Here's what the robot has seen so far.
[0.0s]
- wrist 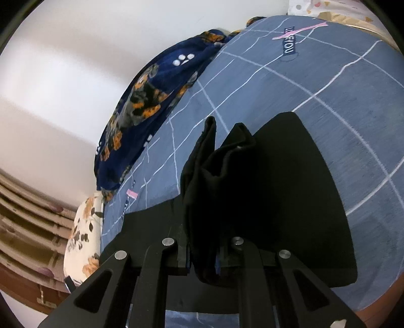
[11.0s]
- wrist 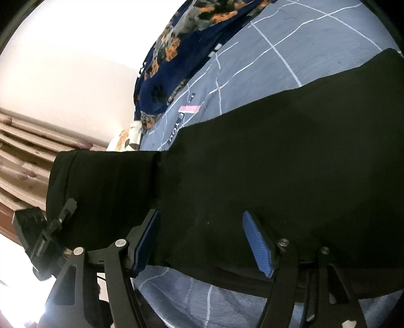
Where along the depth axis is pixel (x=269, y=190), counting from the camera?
11.1 centimetres.
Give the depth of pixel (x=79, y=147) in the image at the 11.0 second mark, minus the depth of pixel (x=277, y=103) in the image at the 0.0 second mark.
73.2 centimetres.
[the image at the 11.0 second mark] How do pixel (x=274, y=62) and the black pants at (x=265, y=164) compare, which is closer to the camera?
The black pants at (x=265, y=164).
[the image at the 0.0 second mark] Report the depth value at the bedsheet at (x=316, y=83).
13.3 centimetres.
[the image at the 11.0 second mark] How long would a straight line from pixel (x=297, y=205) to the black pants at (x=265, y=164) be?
4.4 centimetres.
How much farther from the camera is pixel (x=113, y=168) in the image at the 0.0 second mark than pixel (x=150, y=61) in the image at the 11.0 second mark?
10.1 centimetres.
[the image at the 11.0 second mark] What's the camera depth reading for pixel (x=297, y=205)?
9.1 centimetres.
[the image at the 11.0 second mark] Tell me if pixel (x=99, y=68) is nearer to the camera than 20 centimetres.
No.
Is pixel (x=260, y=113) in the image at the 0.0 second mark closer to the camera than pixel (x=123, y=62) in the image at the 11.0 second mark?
Yes.
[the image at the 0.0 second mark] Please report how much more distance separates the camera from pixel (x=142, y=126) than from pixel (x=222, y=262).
38.8 centimetres.
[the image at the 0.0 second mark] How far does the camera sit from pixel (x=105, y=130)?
59.5 centimetres.
